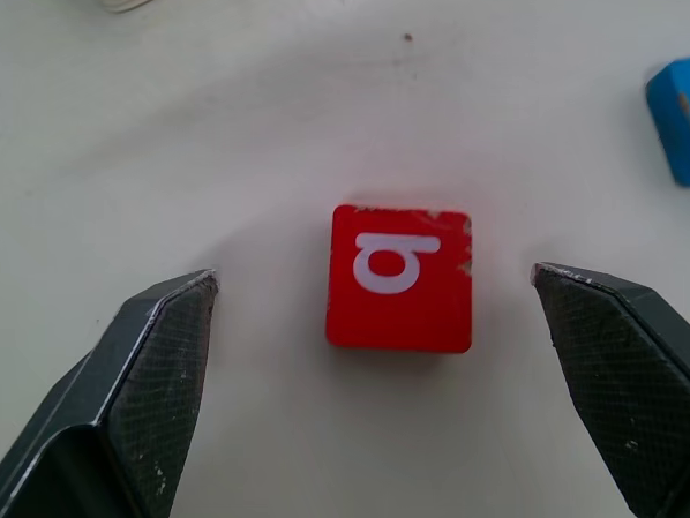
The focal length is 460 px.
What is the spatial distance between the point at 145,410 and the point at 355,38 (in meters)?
0.099

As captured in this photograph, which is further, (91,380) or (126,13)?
(126,13)

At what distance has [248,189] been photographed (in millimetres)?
108

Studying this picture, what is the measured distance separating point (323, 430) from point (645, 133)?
0.106 m

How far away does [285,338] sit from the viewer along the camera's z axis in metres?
0.100

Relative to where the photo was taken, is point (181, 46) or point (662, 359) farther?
point (181, 46)

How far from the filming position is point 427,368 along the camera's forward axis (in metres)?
0.099

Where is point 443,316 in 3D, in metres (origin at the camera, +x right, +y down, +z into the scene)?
(0.020, 0.012, 0.093)

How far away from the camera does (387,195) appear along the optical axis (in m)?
0.108

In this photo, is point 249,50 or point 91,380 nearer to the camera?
point 91,380

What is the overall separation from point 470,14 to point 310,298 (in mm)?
85

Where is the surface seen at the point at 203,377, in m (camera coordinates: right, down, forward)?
(-0.028, 0.024, 0.090)

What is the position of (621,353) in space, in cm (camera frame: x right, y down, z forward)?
(4.3, 1.5, 7.1)

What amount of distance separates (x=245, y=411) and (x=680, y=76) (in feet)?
0.417

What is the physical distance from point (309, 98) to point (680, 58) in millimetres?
94

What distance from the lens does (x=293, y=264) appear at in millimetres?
104

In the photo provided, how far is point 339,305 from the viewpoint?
9.3cm

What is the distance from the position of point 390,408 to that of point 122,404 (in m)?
0.056

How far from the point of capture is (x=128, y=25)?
11.4cm

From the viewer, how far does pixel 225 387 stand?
0.096 metres

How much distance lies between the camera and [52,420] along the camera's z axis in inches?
2.18
